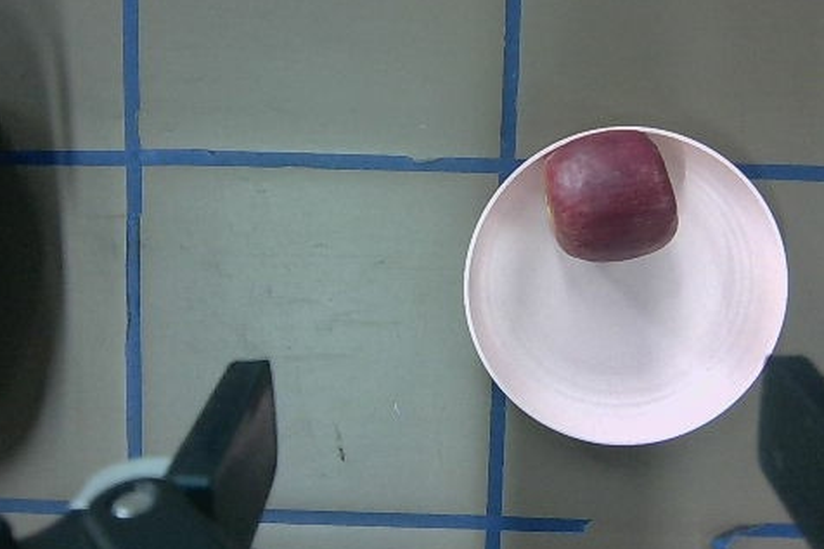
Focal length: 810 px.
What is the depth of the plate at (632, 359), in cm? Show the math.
Actual size ≈ 19.8 cm
Opposite edges: (464, 286), (786, 286)
Size in the image = 786 - 464 = 322 px
Depth = focal length * actual size / size in the image = 810 * 19.8 / 322 = 49.8 cm
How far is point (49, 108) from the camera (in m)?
0.517
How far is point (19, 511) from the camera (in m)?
0.543
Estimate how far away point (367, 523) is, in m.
0.541
